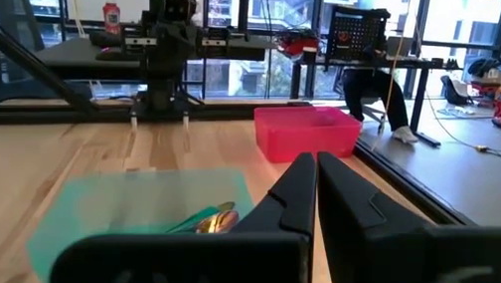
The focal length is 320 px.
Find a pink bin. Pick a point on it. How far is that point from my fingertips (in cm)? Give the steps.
Where the fingertips would meet: at (316, 164), depth ≈ 10.9 cm
Pink bin: at (331, 129), depth ≈ 58.5 cm
Forward = object depth − fingertip depth = 58.5 − 10.9 = 47.6 cm
Right of the fingertips ≈ 7.3 cm
Down from the fingertips ≈ 1.7 cm
Distance = √(forward² + right² + down²) = √(47.6² + 7.3² + 1.7²) = 48.2 cm
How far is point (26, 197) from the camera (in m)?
0.409
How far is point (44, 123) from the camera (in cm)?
64.5
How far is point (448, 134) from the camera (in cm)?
342.0
